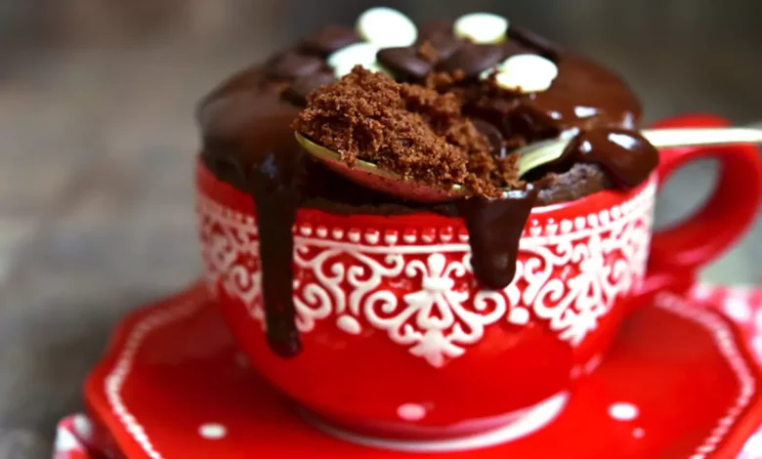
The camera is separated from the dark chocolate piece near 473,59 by 28.4 centimetres.
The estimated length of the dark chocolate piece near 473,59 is 1.4 centimetres.
